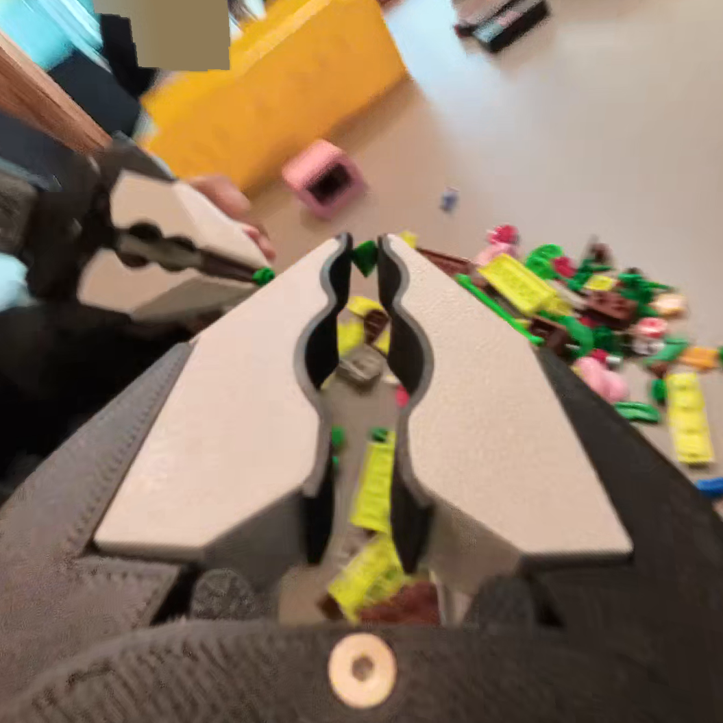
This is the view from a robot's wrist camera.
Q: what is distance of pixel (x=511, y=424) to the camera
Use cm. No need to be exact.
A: 8 cm
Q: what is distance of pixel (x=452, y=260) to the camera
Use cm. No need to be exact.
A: 29 cm
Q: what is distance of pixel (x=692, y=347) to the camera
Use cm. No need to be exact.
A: 19 cm
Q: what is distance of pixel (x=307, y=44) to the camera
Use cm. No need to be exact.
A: 46 cm
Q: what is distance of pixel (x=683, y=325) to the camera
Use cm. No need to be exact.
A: 20 cm
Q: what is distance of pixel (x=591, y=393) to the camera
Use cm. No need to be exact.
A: 9 cm
